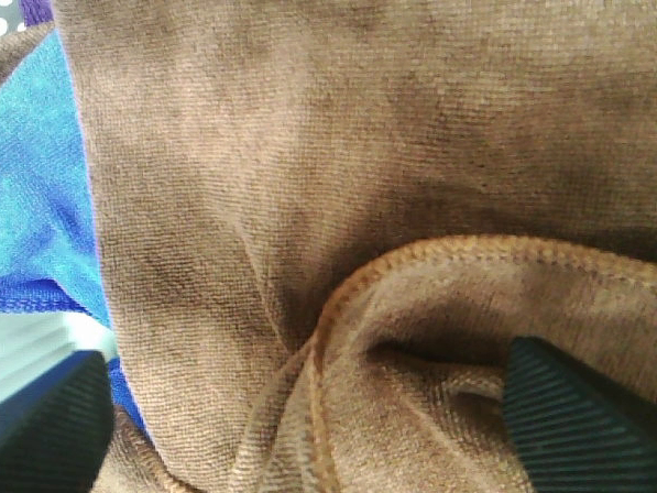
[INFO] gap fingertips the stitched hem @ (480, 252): 49 mm
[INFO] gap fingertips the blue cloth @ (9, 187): 120 mm
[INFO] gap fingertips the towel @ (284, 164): 55 mm
